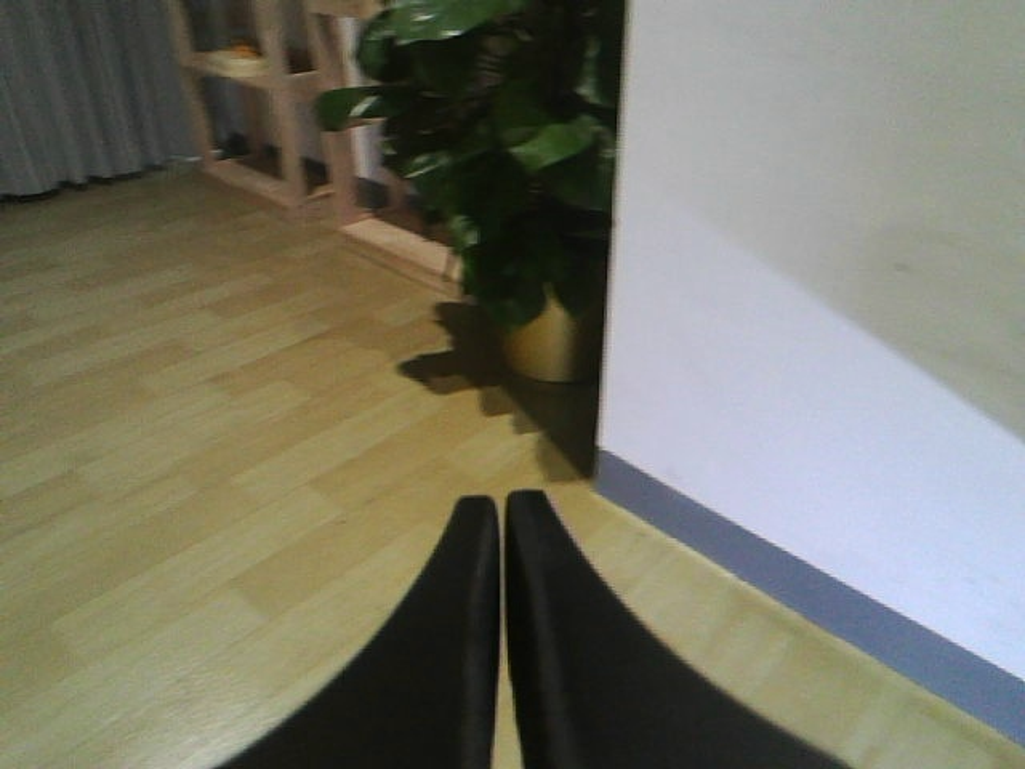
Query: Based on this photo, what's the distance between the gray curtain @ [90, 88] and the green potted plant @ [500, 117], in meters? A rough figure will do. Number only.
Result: 2.33
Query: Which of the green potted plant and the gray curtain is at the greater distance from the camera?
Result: gray curtain
